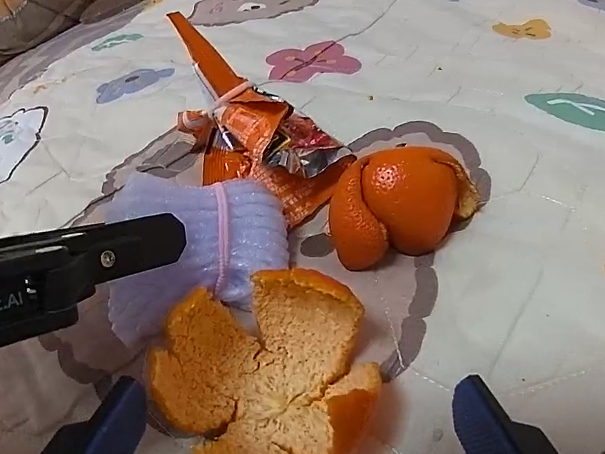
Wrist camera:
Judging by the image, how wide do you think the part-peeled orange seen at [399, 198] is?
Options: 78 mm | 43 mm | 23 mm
43 mm
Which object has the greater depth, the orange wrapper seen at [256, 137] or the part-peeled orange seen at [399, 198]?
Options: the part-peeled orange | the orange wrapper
the orange wrapper
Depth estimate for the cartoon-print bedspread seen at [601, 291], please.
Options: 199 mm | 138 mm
138 mm
